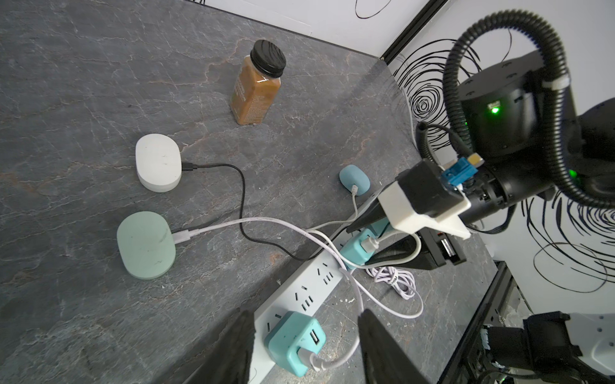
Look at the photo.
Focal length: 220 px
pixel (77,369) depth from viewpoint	0.17 m.
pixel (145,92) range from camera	0.27 m.
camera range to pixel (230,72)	0.36 m.
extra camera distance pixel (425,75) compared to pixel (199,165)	0.44 m.
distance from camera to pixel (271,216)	0.30 m.
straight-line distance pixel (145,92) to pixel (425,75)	0.78 m.
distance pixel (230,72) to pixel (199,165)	0.18 m.
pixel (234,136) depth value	0.32 m.
